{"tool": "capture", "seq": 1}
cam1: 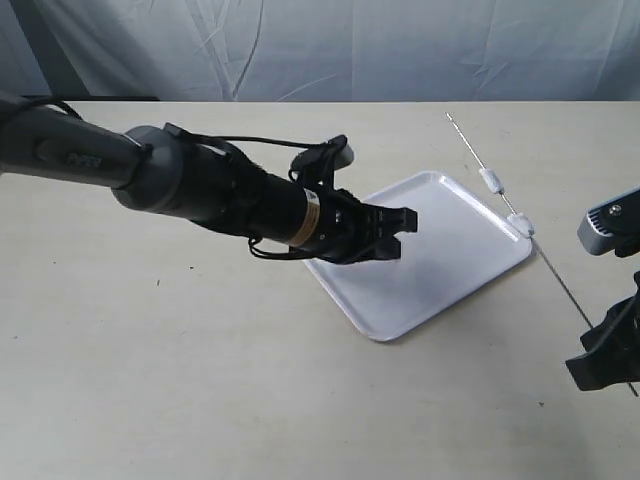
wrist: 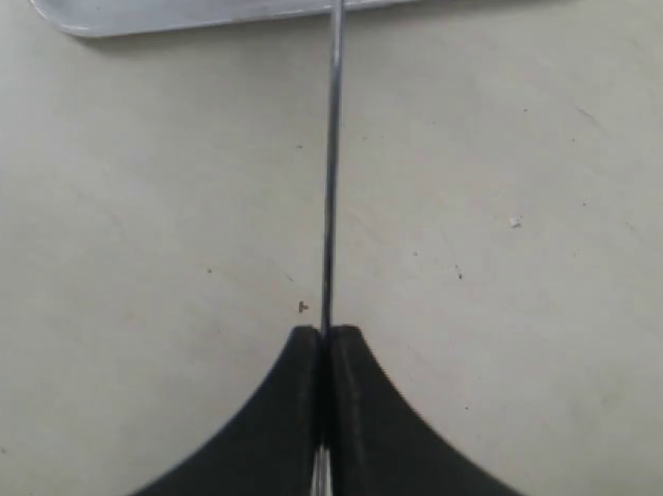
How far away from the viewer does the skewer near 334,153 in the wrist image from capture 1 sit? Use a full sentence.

In camera coordinates, the skewer near 334,153 in the wrist image from capture 1 has a depth of 236 millimeters.

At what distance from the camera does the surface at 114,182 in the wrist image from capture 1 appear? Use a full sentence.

The distance between the lens and the surface at 114,182 in the wrist image from capture 1 is 235 millimeters.

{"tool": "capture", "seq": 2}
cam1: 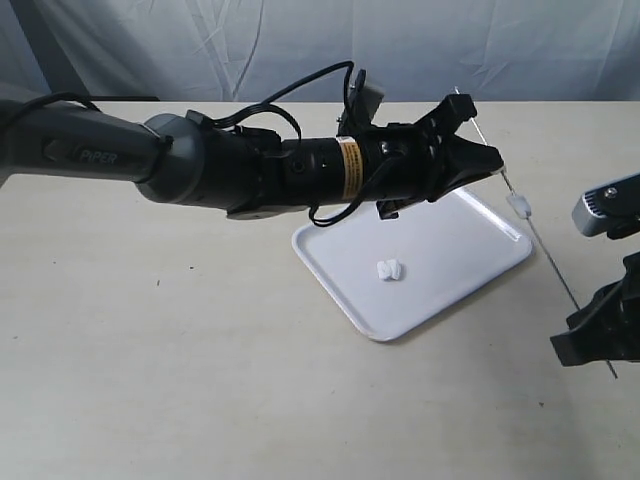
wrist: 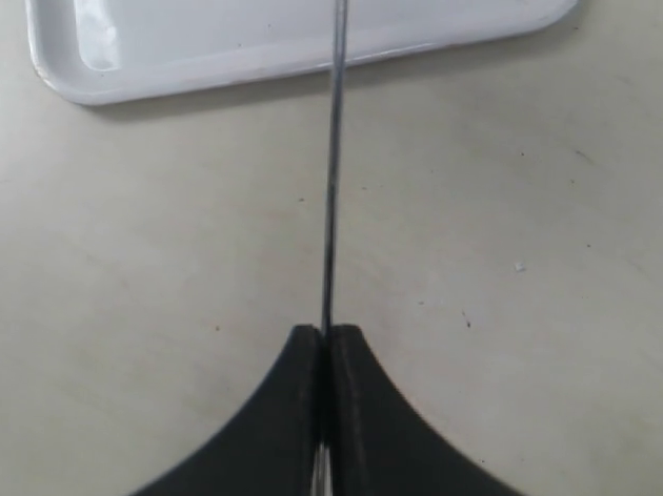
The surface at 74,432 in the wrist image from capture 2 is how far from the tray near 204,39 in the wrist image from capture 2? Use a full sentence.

Between the tray near 204,39 in the wrist image from capture 2 and the surface at 74,432 in the wrist image from capture 2, the distance is 190 millimeters.

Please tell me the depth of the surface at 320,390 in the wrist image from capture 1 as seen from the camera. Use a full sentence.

The surface at 320,390 in the wrist image from capture 1 lies at roughly 99 millimeters from the camera.

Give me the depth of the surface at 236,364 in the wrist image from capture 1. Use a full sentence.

The depth at the surface at 236,364 in the wrist image from capture 1 is 231 millimeters.

